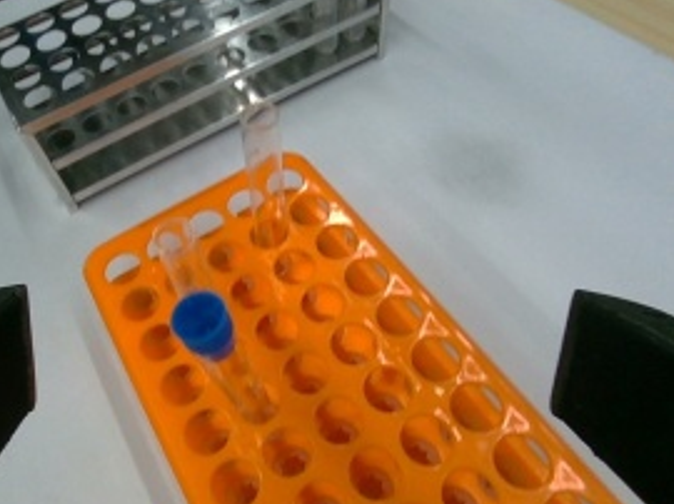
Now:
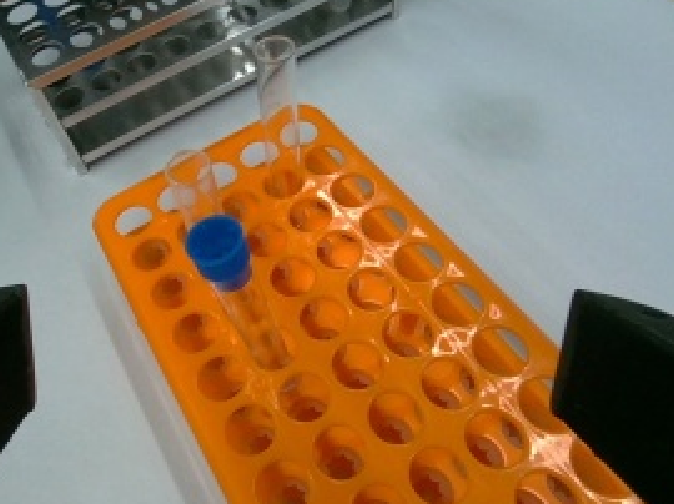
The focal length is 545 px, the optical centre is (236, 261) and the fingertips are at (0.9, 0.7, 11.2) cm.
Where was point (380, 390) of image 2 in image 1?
[362, 443]
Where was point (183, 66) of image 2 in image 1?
[175, 107]
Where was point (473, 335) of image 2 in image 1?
[454, 391]
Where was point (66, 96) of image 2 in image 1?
[57, 137]
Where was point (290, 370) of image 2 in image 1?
[274, 422]
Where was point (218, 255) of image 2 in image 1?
[203, 332]
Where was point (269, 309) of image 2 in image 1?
[253, 365]
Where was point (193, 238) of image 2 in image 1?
[179, 312]
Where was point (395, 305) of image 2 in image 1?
[377, 358]
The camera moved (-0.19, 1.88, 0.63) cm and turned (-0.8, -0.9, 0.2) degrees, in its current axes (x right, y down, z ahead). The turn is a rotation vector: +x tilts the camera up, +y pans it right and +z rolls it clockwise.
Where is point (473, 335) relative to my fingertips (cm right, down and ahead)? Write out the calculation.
Same point in image 1: (454, 391)
Lens distortion: small
Corrected for the turn = (454, 391) rotated by (0.8, 0.9, -0.2) degrees = (464, 383)
Shift in y = 383 − 335 = 48 px
Pixels from centre = 383 − 261 = 122 px
Depth = (focal length × move down − pixels from centre × move ahead) / shift = (545 × 1.88 − 122 × 0.63) / 48 = (1024.6 − 76.86) / 48 = 947.74 / 48 = 19.7 cm
Right of the camera = (x − centre x) × depth / focal length = (473 − 236) × 19.7 / 545 = 8.6 cm
Down from the camera = (y − centre y) × depth / focal length = (335 − 261) × 19.7 / 545 = 2.7 cm
Offset = (right, down, depth) − fingertips = (8.6, 2.7, 19.7) − (0.9, 0.7, 11.2) = (7.7, 2.0, 8.5) cm
Would closing now pinch that exact spot? no
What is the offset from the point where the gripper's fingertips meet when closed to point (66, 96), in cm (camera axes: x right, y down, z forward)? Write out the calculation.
Same point in image 1: (57, 137)
Lens distortion: small
Corrected for the turn = (57, 137) rotated by (0.8, 0.9, -0.2) degrees = (65, 130)
Shift in y = 130 − 96 = 34 px
Pixels from centre = 130 − 261 = -131 px
Depth = (focal length × move down − pixels from centre × move ahead) / shift = (545 × 1.88 − (-131) × 0.63) / 34 = (1024.6 − (-82.53)) / 34 = 1107.13 / 34 = 32.6 cm
Right of the camera = (x − centre x) × depth / focal length = (66 − 236) × 32.6 / 545 = -10.2 cm
Down from the camera = (y − centre y) × depth / focal length = (96 − 261) × 32.6 / 545 = -9.9 cm
Offset = (right, down, depth) − fingertips = (-10.2, -9.9, 32.6) − (0.9, 0.7, 11.2) = (-11.1, -10.6, 21.4) cm
Would closing now pinch that exact spot? no
